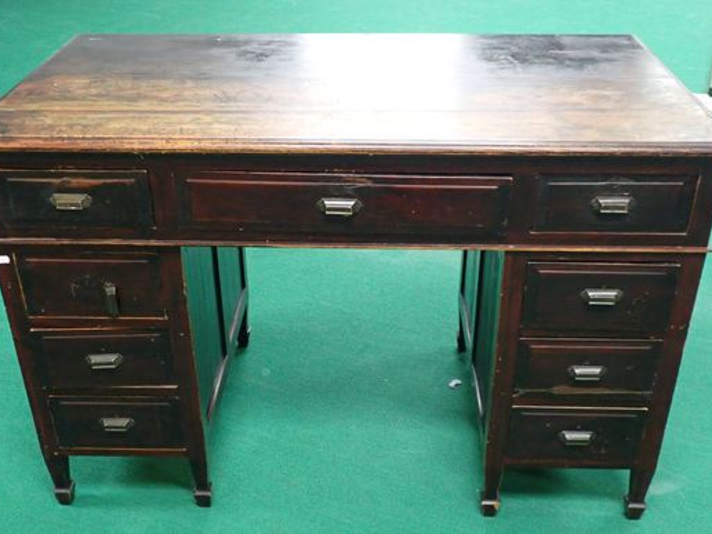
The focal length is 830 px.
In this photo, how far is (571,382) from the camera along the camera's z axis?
1.68m

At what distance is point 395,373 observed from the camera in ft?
7.55

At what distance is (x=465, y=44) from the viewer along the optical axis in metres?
1.97

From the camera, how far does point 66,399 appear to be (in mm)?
1751

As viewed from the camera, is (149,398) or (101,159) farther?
(149,398)

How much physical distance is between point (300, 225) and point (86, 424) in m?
0.69

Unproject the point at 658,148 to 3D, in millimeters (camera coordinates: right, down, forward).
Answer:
(508, -199, 1400)

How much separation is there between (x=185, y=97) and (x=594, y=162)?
784mm

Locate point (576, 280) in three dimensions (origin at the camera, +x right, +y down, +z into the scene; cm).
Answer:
(41, 3, 156)

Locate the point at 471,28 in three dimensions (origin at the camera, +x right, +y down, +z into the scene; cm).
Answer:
(70, -145, 506)

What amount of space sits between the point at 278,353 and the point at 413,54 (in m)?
0.94

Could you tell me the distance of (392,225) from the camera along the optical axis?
1.50 m

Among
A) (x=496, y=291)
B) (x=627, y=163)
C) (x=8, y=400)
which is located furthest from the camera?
(x=8, y=400)

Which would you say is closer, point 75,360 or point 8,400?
point 75,360

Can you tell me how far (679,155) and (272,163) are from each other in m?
0.69

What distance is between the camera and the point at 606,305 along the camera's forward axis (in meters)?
1.58

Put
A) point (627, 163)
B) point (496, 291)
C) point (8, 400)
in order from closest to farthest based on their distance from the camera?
point (627, 163)
point (496, 291)
point (8, 400)

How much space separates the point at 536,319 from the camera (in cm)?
161

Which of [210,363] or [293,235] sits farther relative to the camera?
[210,363]

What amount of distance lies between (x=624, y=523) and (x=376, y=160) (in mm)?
1022

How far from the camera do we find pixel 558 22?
5.07m

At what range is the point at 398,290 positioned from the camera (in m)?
2.65

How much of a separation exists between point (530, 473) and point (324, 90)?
1021mm
